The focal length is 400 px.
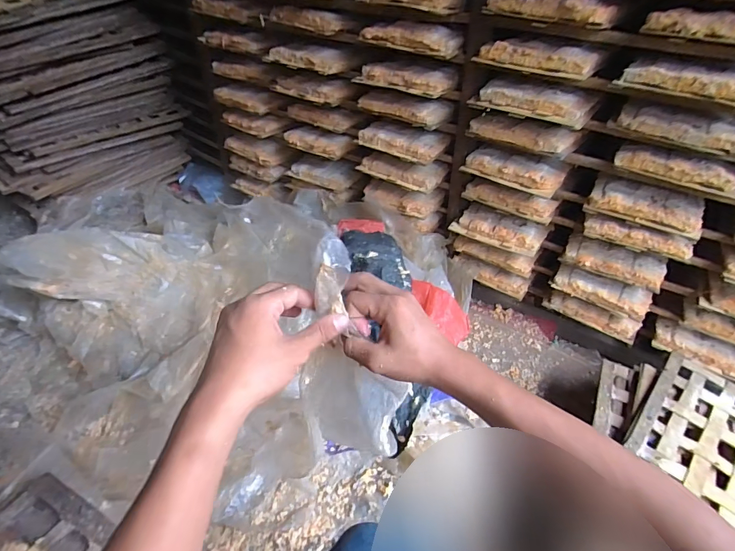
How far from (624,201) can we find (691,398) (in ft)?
1.420

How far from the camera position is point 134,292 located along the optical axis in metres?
1.069

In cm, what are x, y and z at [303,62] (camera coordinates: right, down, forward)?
(-15.6, -53.7, 103.3)

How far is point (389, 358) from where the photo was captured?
1.161ft

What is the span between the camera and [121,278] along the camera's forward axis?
105.9 centimetres

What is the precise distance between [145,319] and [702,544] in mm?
1123

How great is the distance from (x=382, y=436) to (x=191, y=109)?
149.5cm

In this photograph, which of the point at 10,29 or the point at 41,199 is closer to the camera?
the point at 10,29

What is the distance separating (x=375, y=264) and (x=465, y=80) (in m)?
0.465

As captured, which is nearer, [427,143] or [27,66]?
[427,143]

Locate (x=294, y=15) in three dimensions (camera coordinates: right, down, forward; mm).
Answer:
(-171, -626, 993)

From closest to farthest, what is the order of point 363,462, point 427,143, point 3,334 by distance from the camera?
point 363,462 < point 427,143 < point 3,334

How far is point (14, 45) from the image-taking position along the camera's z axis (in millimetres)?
1153

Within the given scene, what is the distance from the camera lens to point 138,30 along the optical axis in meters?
1.340

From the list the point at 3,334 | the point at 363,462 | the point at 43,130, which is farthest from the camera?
the point at 43,130

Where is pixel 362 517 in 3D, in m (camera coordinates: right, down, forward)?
(-0.006, 0.476, 0.763)

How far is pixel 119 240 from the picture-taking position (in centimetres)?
104.8

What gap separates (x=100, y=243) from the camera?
1037 mm

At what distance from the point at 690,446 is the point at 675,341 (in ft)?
0.940

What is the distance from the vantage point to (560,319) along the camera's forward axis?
1.076 m

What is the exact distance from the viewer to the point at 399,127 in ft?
3.376

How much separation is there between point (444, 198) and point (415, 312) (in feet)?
2.602

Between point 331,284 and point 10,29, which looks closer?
point 331,284
